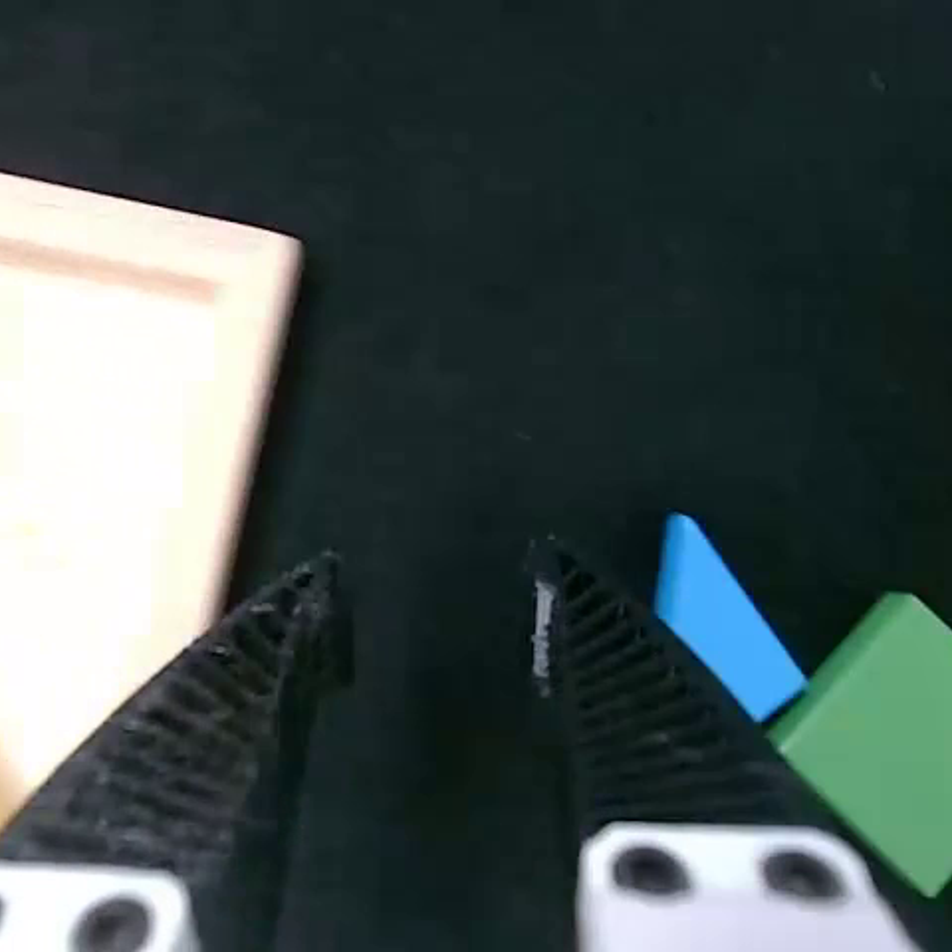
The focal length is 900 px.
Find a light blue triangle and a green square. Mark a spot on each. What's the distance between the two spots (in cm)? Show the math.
Light blue triangle: at (718, 621), depth: about 14.9 cm
Green square: at (913, 740), depth: about 14.8 cm
Gap in the image plane: about 3.7 cm
Depth gap = 14.9 - 14.8 = 0.1 cm
Distance = sqrt(gap in the image plane^2 + depth gap^2) = sqrt(3.7^2 + 0.1^2) = 3.7 cm
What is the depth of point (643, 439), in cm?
15.9
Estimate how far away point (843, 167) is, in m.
0.166
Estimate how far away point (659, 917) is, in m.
0.072
